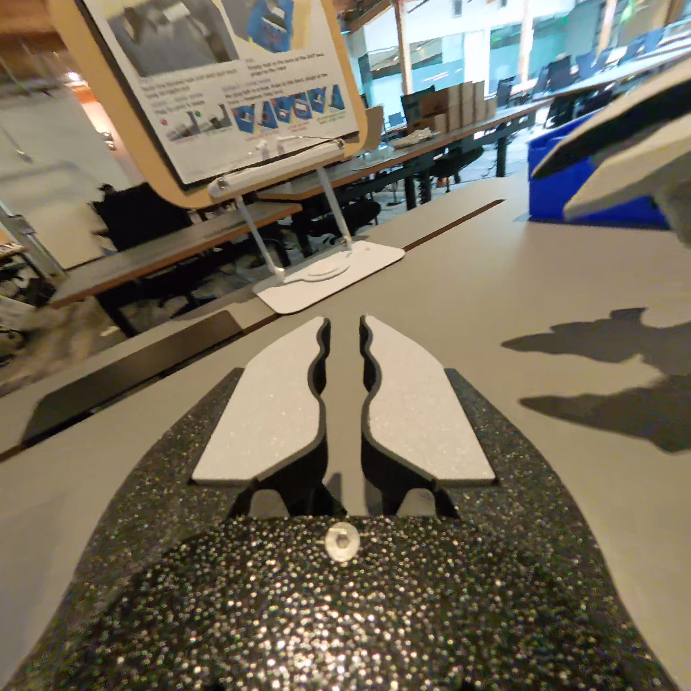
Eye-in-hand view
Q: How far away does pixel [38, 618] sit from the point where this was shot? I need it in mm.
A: About 166 mm.
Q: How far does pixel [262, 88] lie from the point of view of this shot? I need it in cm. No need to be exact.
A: About 39 cm.
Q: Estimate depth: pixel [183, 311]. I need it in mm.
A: About 2284 mm.
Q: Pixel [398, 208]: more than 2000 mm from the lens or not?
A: Yep.
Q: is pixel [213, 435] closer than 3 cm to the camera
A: Nope.
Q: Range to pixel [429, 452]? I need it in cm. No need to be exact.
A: About 7 cm.
